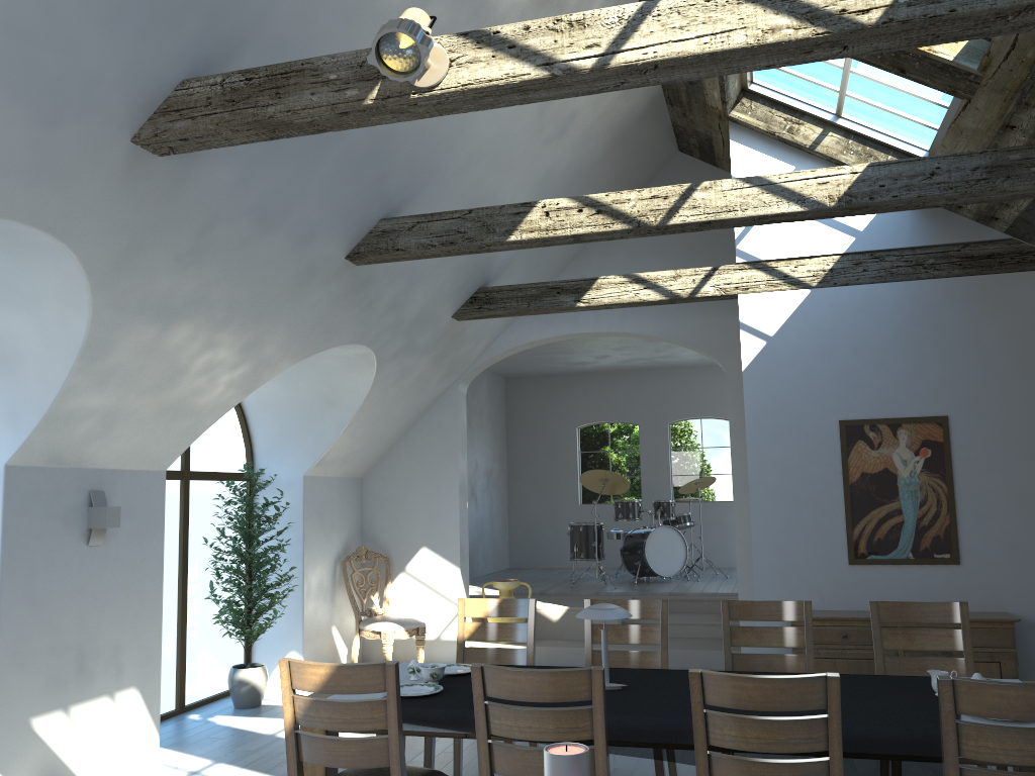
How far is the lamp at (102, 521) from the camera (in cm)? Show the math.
Endpoints: (100, 490), (99, 545)
Physical size ≈ 33.3 cm
Size in pixels = √((100 - 99)² + (545 - 490)²) = 55 px
Focal length ≈ 900 px
Depth = focal length × physical size / size in pixels = 900 × 33.3 / 55 = 544.9 cm
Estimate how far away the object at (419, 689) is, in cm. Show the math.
Endpoints: (400, 690), (443, 688)
Physical size ≈ 18.6 cm
Size in pixels = √((443 - 400)² + (690 - 688)²) = 43 px
Depth = focal length × physical size / size in pixels = 900 × 18.6 / 43 = 389.3 cm
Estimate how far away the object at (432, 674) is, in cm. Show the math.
Endpoints: (414, 671), (445, 673)
Physical size ≈ 14.0 cm
Size in pixels = √((445 - 414)² + (673 - 671)²) = 31 px
Depth = focal length × physical size / size in pixels = 900 × 14.0 / 31 = 406.5 cm
